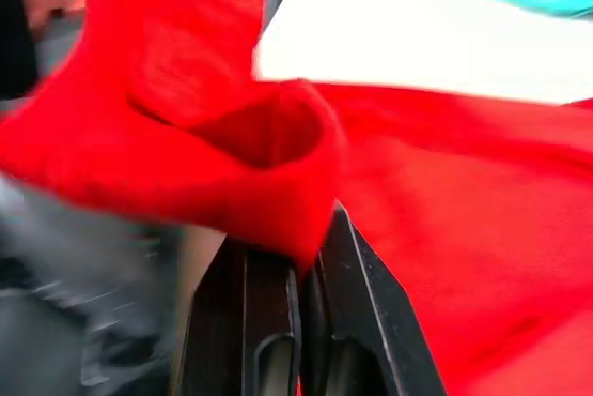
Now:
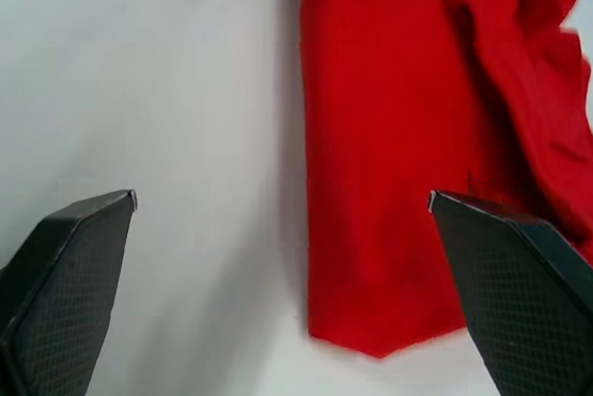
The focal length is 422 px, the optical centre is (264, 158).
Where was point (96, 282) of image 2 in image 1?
on the gripper
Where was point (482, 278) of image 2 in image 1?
on the gripper
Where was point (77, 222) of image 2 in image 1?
on the gripper
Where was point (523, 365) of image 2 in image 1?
on the gripper
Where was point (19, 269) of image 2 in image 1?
on the gripper
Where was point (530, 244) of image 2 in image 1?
on the gripper
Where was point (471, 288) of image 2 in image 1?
on the gripper
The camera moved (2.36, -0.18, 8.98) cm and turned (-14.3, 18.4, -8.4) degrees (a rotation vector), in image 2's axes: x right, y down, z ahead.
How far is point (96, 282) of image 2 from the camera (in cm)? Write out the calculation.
In image 1: it moves with the camera, so can't triangulate
Depth ~ 7.7 cm
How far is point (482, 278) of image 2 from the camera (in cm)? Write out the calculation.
In image 1: it moves with the camera, so can't triangulate
Depth ~ 7.9 cm
